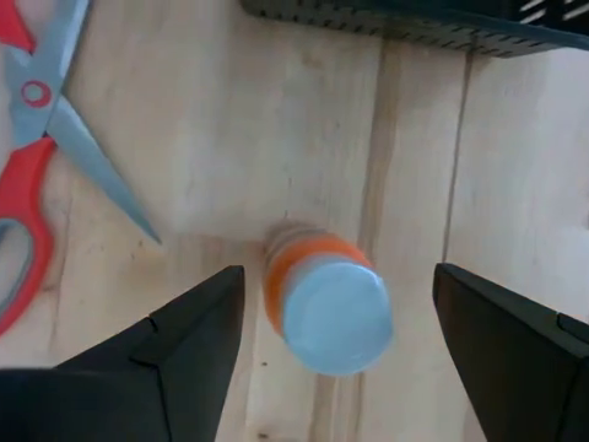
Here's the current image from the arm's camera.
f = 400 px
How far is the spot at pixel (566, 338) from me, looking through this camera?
Roughly 6.6 cm

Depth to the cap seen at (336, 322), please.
Roughly 9.0 cm

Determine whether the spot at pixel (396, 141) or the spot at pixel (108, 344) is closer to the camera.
The spot at pixel (108, 344)

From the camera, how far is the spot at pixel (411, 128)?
Roughly 19.1 cm

